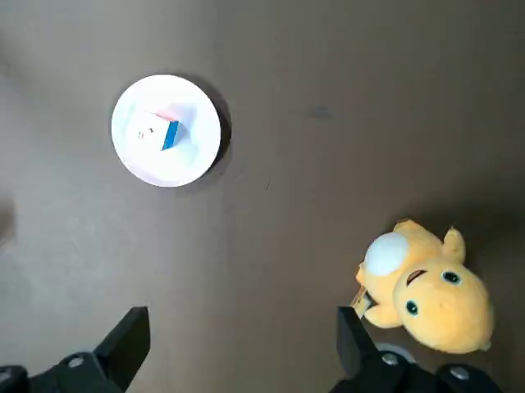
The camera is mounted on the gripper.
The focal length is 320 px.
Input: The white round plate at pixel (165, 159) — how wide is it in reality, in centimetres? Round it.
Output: 19
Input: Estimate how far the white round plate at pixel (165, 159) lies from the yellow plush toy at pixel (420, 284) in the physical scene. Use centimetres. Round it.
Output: 44
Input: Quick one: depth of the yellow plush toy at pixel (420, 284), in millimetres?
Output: 388
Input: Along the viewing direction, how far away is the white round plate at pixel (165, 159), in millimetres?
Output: 552
